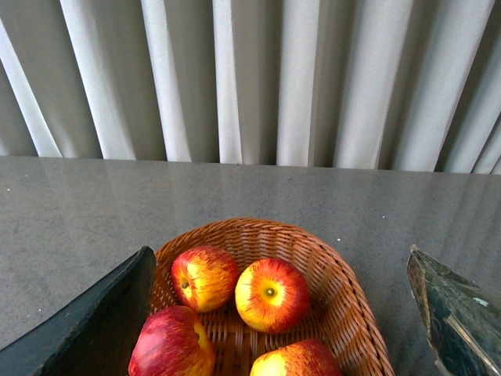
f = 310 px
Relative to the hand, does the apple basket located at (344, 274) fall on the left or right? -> Easy: right.
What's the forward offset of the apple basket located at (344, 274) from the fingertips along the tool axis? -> About 16 cm along the axis.
